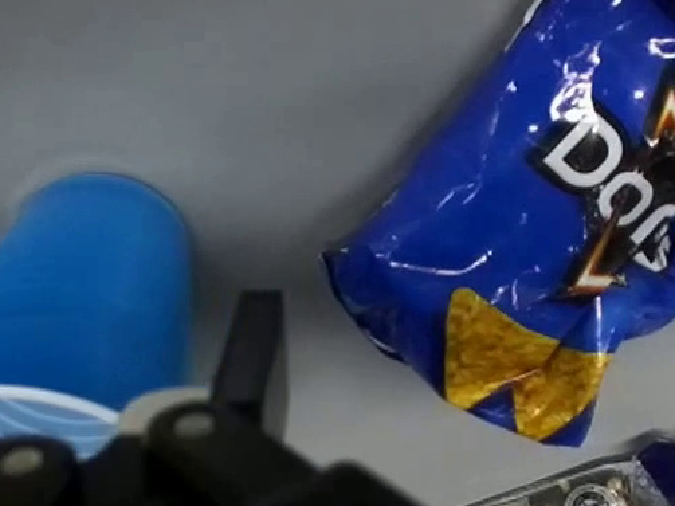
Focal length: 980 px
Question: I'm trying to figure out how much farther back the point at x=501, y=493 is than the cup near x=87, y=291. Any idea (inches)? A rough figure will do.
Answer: ~6 inches

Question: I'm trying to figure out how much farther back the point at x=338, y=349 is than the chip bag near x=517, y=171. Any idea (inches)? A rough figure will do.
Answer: ~4 inches

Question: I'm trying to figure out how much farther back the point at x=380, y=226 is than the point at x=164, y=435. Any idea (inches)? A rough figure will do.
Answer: ~7 inches

